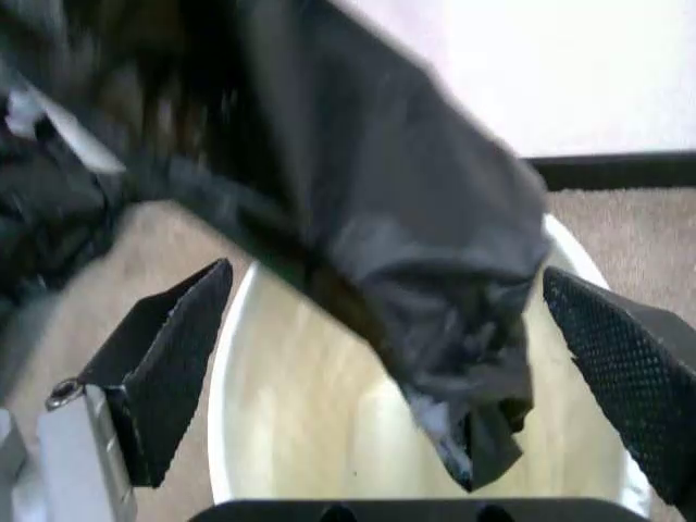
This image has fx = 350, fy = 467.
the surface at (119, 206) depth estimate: 30.3 inches
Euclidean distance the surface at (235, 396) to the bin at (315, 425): 4.8 inches
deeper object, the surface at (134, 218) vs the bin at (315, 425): the surface at (134, 218)
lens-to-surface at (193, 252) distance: 27.3 inches
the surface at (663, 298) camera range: 18.3 inches
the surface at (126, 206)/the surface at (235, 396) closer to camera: the surface at (235, 396)
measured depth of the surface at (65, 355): 25.0 inches
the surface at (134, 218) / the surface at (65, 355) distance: 9.7 inches
